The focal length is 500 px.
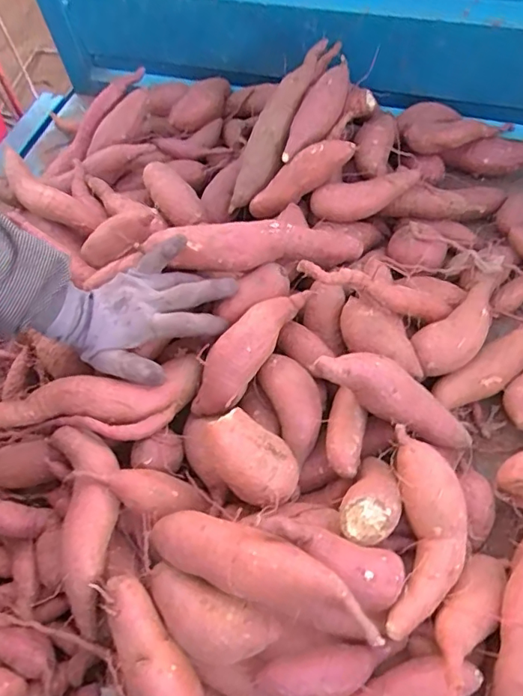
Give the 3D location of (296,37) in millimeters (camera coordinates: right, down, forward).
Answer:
(45, -401, 639)

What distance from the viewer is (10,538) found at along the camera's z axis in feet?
1.461

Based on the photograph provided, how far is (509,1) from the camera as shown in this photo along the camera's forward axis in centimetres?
55.5

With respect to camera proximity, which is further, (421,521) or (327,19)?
(327,19)

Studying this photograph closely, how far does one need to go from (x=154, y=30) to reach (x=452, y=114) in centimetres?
43.5

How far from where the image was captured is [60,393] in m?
0.442

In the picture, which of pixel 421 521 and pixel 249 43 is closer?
pixel 421 521

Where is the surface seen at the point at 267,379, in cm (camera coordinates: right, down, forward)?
(0.5, 2.9, 45.7)

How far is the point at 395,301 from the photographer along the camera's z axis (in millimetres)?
477

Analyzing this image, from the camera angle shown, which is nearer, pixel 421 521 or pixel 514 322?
pixel 421 521

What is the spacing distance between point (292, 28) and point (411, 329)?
42.5 cm

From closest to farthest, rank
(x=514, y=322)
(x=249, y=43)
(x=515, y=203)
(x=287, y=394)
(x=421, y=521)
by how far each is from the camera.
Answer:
(x=421, y=521) < (x=287, y=394) < (x=514, y=322) < (x=515, y=203) < (x=249, y=43)

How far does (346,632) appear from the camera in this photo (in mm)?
371

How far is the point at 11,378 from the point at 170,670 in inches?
13.75

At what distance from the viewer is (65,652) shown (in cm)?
41.4

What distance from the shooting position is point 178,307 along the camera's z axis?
462mm

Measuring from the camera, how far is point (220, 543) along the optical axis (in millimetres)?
358

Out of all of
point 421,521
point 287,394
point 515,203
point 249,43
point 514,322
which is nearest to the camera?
point 421,521

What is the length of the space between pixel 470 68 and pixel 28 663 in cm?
77.6

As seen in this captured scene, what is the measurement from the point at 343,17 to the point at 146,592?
666 mm

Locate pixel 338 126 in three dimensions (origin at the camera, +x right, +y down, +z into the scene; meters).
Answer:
(0.090, -0.260, 0.582)

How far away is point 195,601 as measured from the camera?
35.5 cm

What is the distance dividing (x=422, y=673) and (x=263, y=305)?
0.310 metres
